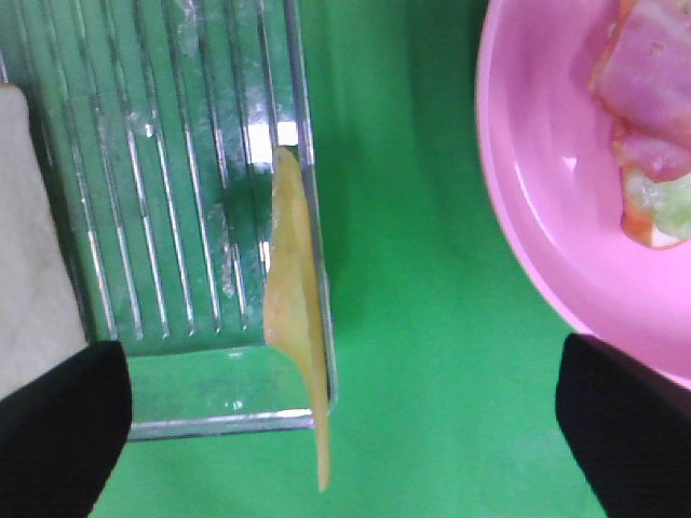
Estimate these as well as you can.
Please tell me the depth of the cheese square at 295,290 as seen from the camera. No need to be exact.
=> 19 cm
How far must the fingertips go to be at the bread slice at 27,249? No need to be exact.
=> 14 cm
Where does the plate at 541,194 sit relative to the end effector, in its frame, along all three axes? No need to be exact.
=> right 7 cm / up 2 cm / forward 9 cm
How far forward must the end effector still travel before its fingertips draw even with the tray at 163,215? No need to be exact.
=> 10 cm
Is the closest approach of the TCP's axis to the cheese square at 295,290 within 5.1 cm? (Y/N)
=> Y
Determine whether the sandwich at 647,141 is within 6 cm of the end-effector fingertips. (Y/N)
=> N
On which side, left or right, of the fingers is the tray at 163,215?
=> left
